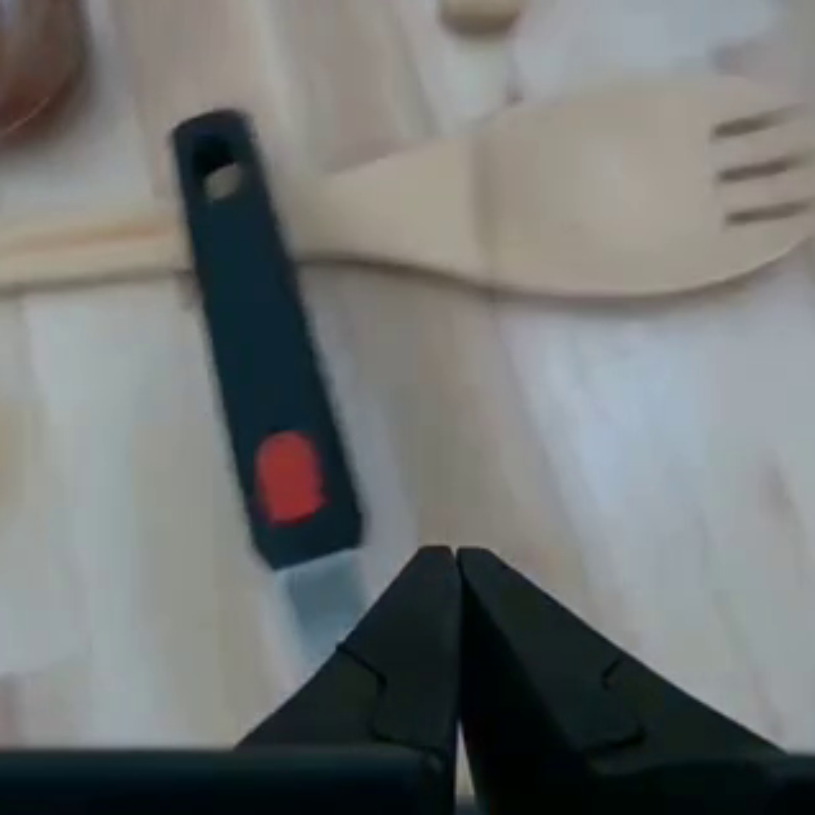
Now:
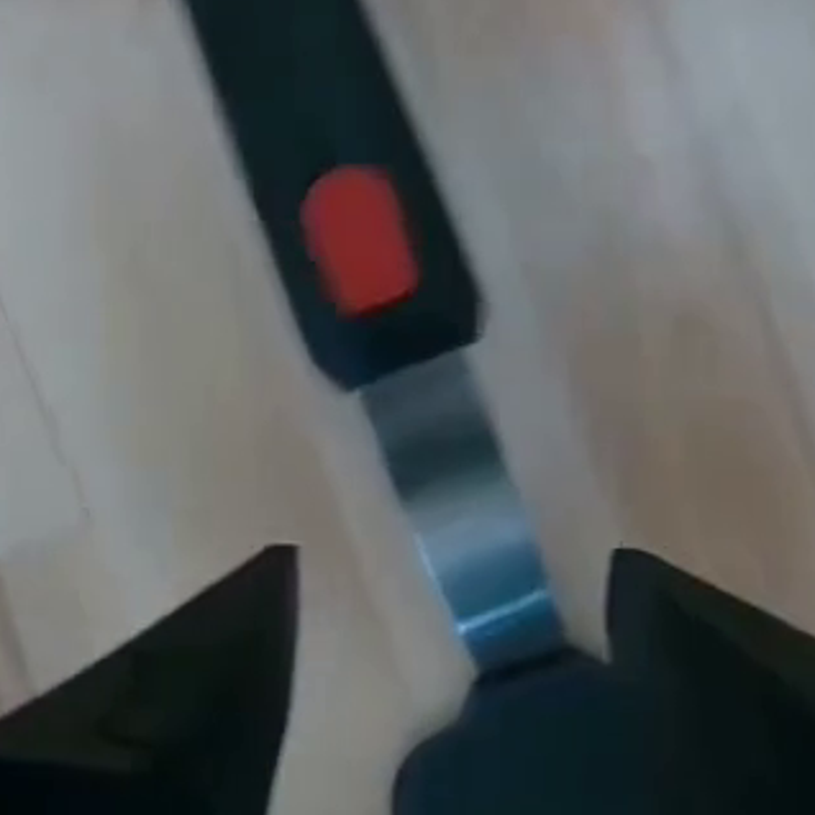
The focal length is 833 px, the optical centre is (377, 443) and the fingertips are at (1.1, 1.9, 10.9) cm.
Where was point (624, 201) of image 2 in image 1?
[476, 462]
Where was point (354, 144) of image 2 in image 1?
[294, 418]
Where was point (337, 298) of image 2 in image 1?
[270, 513]
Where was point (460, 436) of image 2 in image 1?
[346, 610]
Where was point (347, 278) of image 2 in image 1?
[278, 501]
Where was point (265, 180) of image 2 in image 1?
[238, 433]
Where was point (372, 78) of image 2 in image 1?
[310, 380]
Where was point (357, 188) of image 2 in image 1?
[291, 446]
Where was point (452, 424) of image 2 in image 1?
[343, 601]
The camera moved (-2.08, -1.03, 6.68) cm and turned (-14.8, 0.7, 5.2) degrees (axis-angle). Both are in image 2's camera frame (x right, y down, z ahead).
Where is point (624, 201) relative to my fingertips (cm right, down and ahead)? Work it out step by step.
Match in image 1: (476, 462)
Lens distortion: small
Corrected for the turn = (476, 462) rotated by (14.8, -0.7, -5.2) degrees = (460, 235)
Parallax in x = 460 − 624 = -164 px
Pixels from centre = 460 − 377 = 83 px
Depth = (focal length × move right − pixels from centre × move ahead) / parallax = (833 × (-2.08) − 83 × 6.68) / (-164) = (-1732.64 − 554.44) / (-164) = -2287.08 / (-164) = 13.9 cm
Right of the camera = (x − centre x) × depth / focal length = (624 − 377) × 13.9 / 833 = 4.1 cm
Down from the camera = (y − centre y) × depth / focal length = (201 − 443) × 13.9 / 833 = -4.0 cm
From the fingertips = (right, down, depth) − fingertips = (4.1, -4.0, 13.9) − (1.1, 1.9, 10.9) = (3.0, -5.9, 3.0) cm
Is that point where the fingertips would close? no
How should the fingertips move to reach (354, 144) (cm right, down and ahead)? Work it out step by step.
Match in image 1: (294, 418)
Lens distortion: small
Corrected for the turn = (294, 418) rotated by (14.8, -0.7, -5.2) degrees = (268, 205)
Parallax in x = 268 − 354 = -86 px
Pixels from centre = 268 − 377 = -109 px
Depth = (focal length × move right − pixels from centre × move ahead) / parallax = (833 × (-2.08) − (-109) × 6.68) / (-86) = (-1732.64 − (-728.12)) / (-86) = -1004.52 / (-86) = 11.7 cm
Right of the camera = (x − centre x) × depth / focal length = (354 − 377) × 11.7 / 833 = -0.3 cm
Down from the camera = (y − centre y) × depth / focal length = (144 − 443) × 11.7 / 833 = -4.2 cm
From the fingertips = (right, down, depth) − fingertips = (-0.3, -4.2, 11.7) − (1.1, 1.9, 10.9) = (-1.4, -6.1, 0.8) cm
Is that point where the fingertips would close? no
